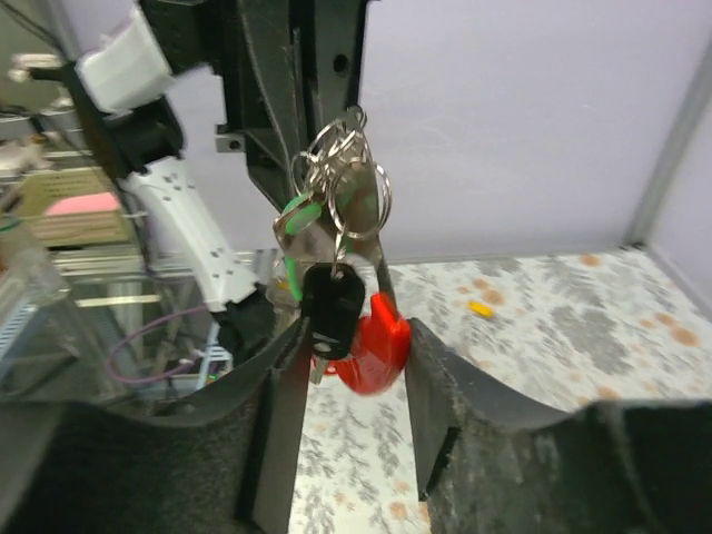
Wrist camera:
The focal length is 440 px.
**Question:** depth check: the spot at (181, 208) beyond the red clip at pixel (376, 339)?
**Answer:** Yes.

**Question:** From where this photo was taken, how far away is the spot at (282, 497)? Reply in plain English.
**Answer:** Measured from the camera, the spot at (282, 497) is 3.7 in away.

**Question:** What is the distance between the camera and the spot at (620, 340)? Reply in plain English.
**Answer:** The spot at (620, 340) has a depth from the camera of 27.4 in.

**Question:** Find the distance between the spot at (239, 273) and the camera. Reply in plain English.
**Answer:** Measured from the camera, the spot at (239, 273) is 22.0 in away.

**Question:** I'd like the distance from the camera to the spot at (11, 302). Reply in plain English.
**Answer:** The spot at (11, 302) sits 31.5 in from the camera.

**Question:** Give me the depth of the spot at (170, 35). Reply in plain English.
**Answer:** The spot at (170, 35) is at a depth of 11.9 in.

